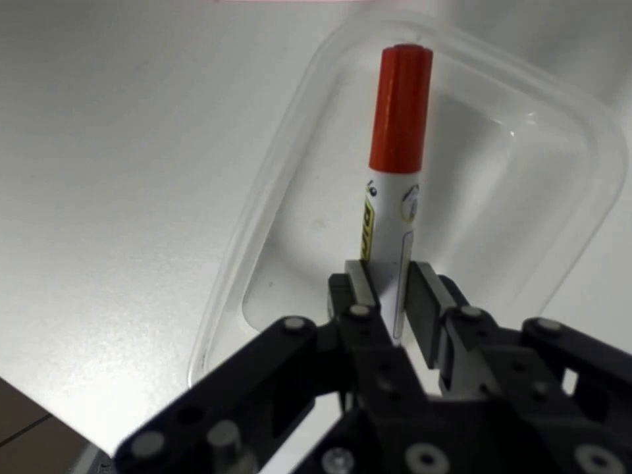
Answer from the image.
What distance is the surface at (494, 73) from the camera at, in mm?
Answer: 195
how far between the surface at (280, 218) and the marker seen at (401, 112)
Answer in mm.
Answer: 91
Which is nearer to us in this shot, the marker seen at (401, 112) or the surface at (284, 59)?
Answer: marker seen at (401, 112)
How much further away from here is the surface at (280, 218) than the surface at (491, 390), in mm?
Answer: 118
How far does the surface at (195, 400) lie from the point of view of this shot, in mm?
Answer: 95
